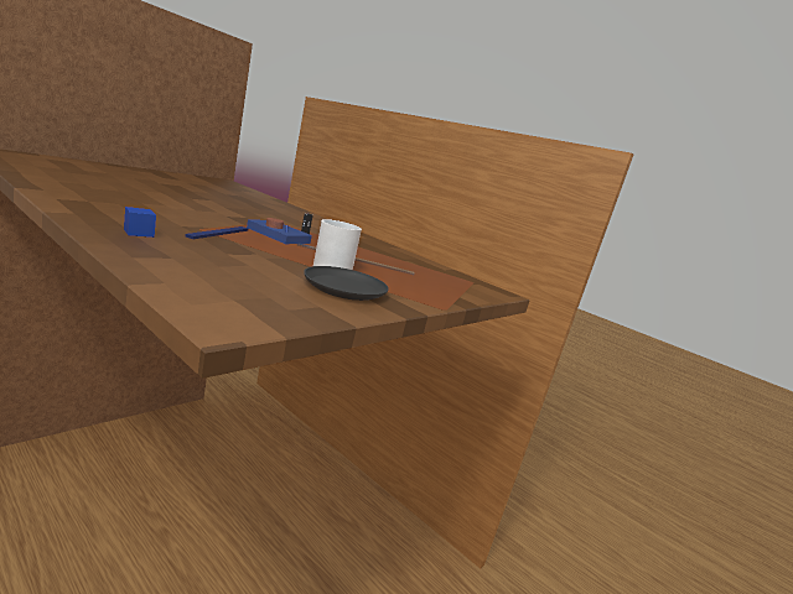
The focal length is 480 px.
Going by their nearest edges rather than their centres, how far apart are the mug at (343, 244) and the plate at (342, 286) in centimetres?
0.7cm.
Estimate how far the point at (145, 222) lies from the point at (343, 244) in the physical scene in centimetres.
30.6cm.
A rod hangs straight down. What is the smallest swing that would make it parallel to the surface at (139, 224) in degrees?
0°.
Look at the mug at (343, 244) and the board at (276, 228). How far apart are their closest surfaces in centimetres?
11.8cm.
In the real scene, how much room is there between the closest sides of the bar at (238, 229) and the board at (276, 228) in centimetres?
1.5cm.
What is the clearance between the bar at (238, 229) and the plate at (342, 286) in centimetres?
21.6cm.
